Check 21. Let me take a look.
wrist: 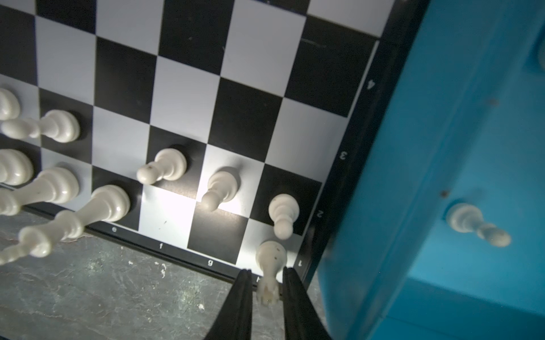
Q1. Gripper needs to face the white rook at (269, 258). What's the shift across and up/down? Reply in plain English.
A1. Lining up the fingers on the white rook at (269, 258) means moving them 0.003 m right and 0.002 m up.

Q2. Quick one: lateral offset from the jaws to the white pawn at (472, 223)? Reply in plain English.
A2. Relative to the jaws, the side-to-side position of the white pawn at (472, 223) is 0.110 m right.

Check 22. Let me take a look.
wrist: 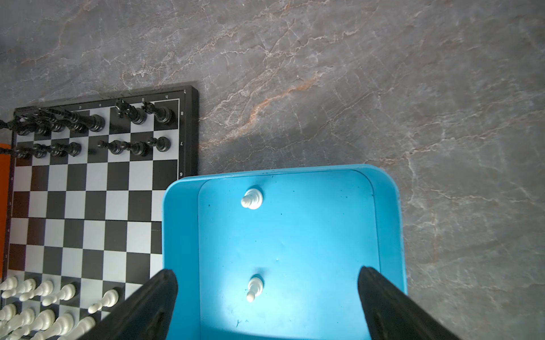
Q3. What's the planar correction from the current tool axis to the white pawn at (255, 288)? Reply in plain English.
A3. The gripper is lined up with the white pawn at (255, 288) once it moves 0.009 m left and 0.093 m down.

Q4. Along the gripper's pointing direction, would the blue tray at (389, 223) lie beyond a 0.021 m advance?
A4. yes

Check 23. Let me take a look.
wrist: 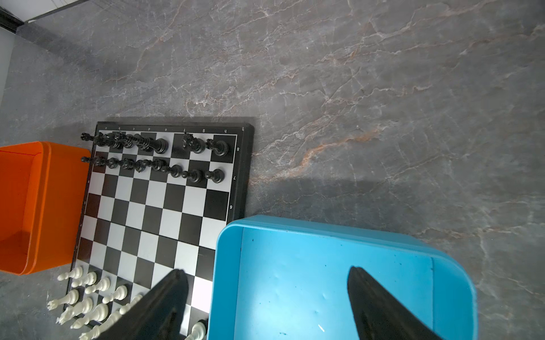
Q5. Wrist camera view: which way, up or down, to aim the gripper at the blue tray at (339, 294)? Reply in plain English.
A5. From the wrist cam's viewpoint, getting the tool on the blue tray at (339, 294) means going down.

